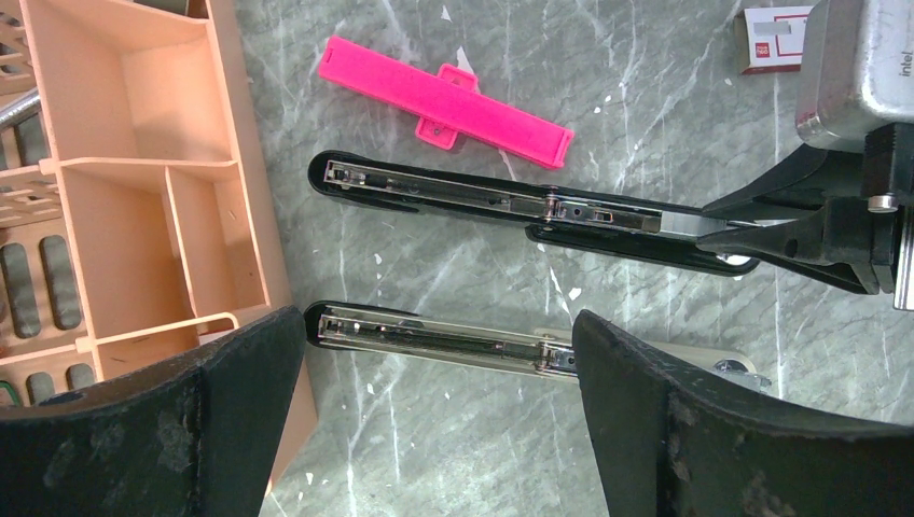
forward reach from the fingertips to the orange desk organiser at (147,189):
11.0 centimetres
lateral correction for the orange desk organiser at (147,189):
16.6 centimetres to the left
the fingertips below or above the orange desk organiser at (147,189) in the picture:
below
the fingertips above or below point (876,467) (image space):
above
